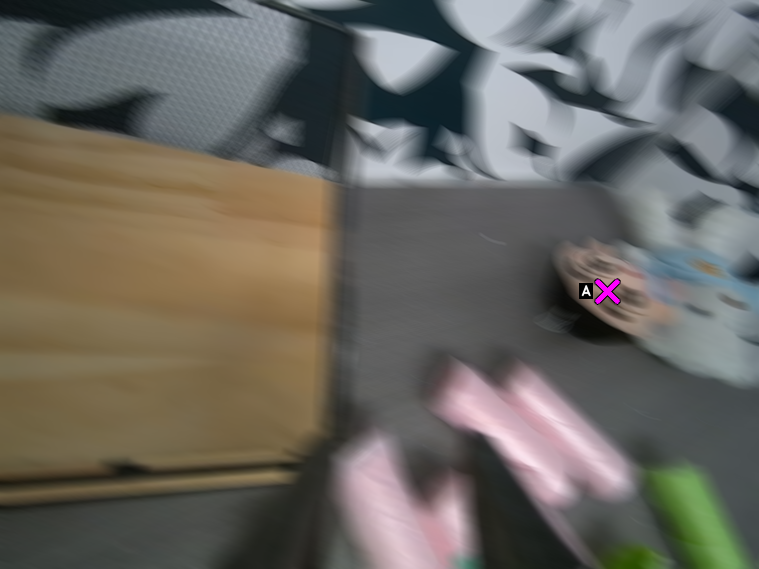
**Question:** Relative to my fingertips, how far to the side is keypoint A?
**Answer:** 25.5 centimetres to the right

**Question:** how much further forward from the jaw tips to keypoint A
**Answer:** 27.0 centimetres

